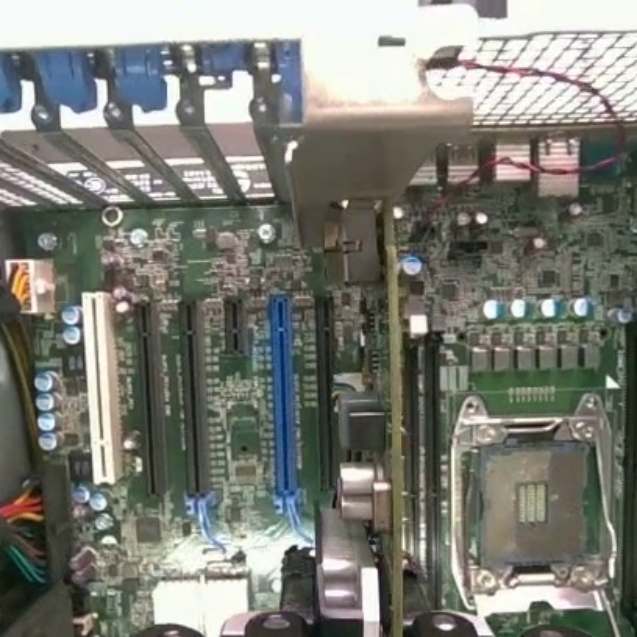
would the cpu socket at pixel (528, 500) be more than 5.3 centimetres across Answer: Yes.
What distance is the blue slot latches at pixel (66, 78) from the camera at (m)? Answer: 0.157 metres.
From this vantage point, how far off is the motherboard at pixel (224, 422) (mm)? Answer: 287 millimetres.
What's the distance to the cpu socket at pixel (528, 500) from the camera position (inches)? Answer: 11.4 inches.
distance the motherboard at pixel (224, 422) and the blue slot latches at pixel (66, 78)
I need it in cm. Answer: 16.3 centimetres.
